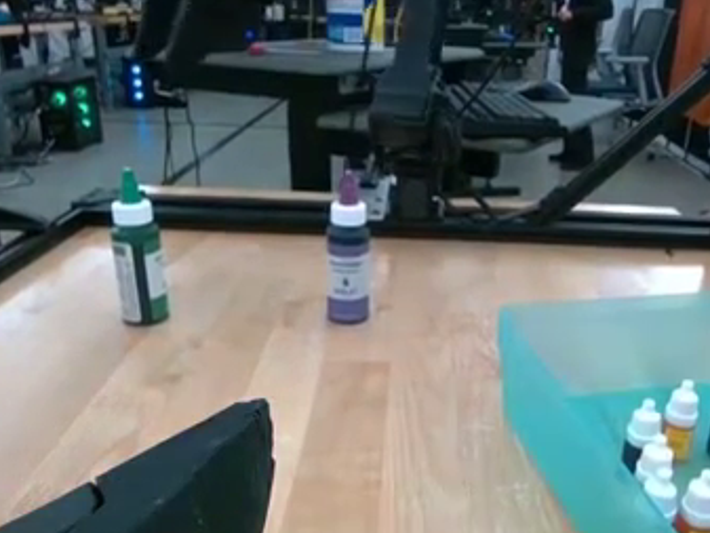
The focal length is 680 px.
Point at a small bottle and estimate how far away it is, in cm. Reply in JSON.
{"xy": [683, 409], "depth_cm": 39.2}
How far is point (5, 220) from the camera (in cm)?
67.7
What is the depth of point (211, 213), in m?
0.77
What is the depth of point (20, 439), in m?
0.39
